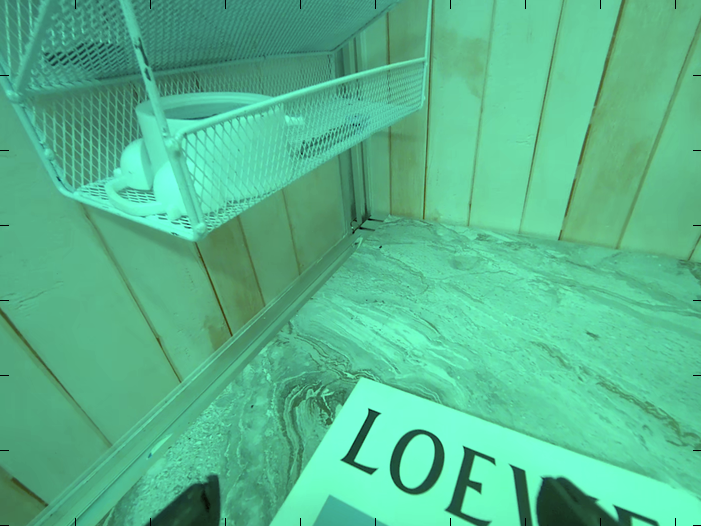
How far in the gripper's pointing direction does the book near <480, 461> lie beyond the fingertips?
5.2 centimetres.
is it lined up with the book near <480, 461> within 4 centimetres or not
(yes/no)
No.
